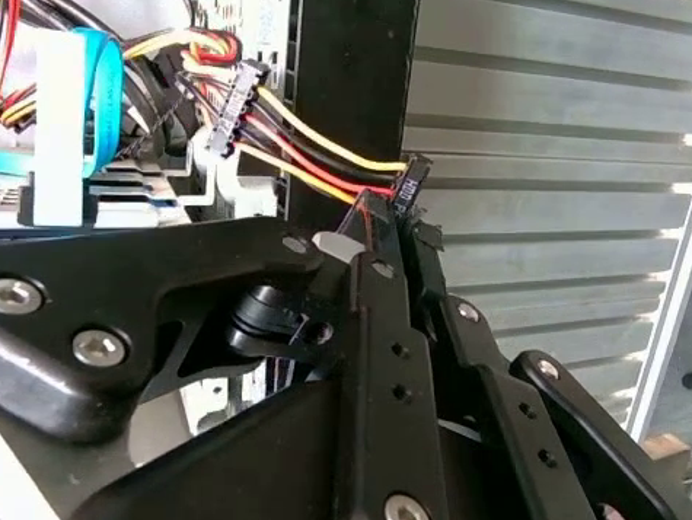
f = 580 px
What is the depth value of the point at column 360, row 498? 6.3 centimeters
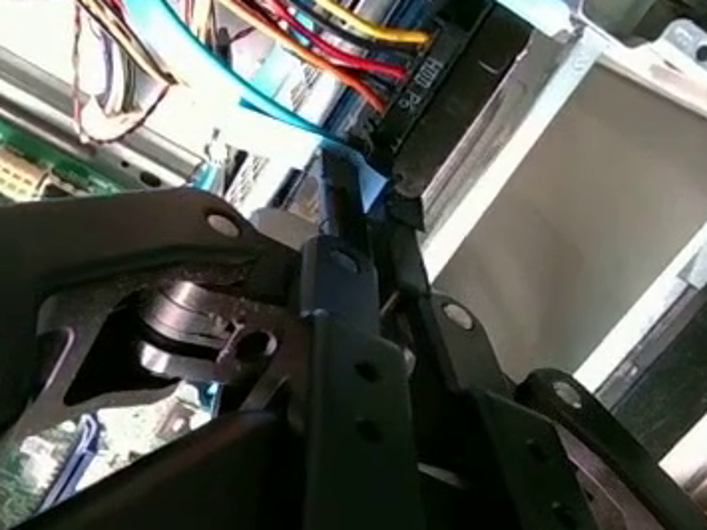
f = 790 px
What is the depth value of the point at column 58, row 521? 6.6 centimeters
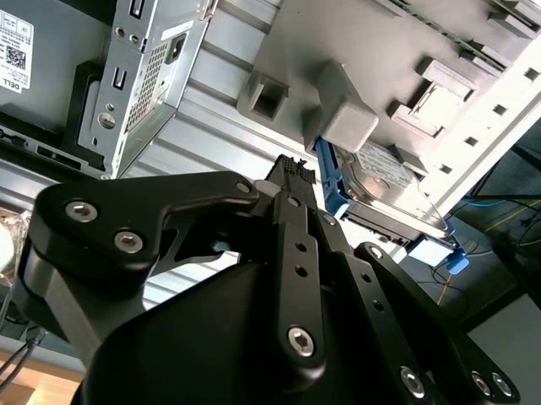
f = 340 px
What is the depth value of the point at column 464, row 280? 157.4 centimeters
